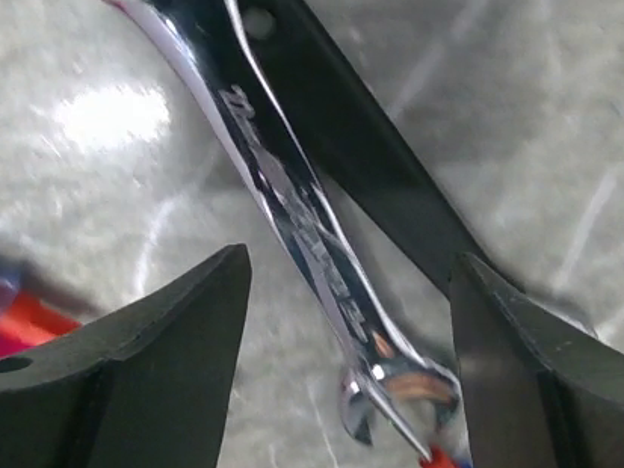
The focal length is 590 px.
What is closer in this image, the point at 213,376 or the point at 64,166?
the point at 213,376

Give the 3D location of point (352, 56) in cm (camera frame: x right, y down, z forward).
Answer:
(1.1, -4.8, 15.5)

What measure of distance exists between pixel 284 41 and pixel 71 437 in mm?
109

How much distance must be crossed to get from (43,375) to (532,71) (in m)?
0.14

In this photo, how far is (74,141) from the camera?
0.16 meters

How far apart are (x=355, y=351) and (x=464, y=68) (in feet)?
0.34

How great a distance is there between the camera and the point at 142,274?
7.46 inches

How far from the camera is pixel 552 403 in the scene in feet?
0.21

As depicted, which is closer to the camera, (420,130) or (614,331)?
(420,130)

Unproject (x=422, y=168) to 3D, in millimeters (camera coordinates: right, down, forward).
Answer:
(33, -20, 172)

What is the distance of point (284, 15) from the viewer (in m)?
0.14

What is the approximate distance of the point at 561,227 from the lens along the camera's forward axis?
192mm

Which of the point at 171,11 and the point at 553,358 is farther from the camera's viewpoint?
the point at 171,11

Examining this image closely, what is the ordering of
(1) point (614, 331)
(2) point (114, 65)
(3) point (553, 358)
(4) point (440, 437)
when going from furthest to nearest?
1. (4) point (440, 437)
2. (1) point (614, 331)
3. (2) point (114, 65)
4. (3) point (553, 358)

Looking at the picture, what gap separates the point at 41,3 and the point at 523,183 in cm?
14.2

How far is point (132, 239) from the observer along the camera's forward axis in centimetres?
18.2

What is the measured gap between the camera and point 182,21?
5.37 inches

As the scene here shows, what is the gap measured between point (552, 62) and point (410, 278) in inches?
3.26

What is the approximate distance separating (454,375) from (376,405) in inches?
1.24

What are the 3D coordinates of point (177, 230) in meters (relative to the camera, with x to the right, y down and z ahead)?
(-0.040, -0.001, 0.182)

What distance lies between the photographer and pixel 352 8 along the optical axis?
0.487 ft

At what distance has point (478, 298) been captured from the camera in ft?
0.36

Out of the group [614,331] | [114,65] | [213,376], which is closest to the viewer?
[213,376]
